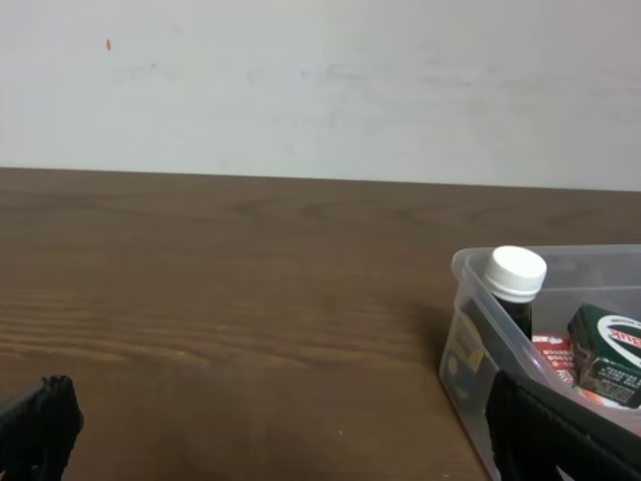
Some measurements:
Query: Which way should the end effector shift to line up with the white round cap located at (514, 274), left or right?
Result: Right, I think.
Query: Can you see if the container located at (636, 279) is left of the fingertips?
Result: Nope
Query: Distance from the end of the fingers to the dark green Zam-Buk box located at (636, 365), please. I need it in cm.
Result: 26.1cm, roughly.
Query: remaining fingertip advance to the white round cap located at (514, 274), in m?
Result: 0.137m ahead.
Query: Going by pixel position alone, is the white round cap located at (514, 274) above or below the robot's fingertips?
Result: The white round cap located at (514, 274) appears above the robot's fingertips in the photo.
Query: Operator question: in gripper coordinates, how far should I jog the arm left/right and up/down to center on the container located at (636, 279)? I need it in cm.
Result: Shift 26.2cm right and 8.9cm down.
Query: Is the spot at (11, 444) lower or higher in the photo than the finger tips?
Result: The spot at (11, 444) is lower in the photo.
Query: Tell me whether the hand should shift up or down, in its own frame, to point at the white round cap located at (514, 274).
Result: It's down in the gripper's frame.
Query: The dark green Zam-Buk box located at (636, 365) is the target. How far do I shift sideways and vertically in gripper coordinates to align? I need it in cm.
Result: You'd move 20.9cm right and 10.0cm down.
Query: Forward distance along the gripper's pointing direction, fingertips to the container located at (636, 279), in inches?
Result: 7.7in from the fingertips.
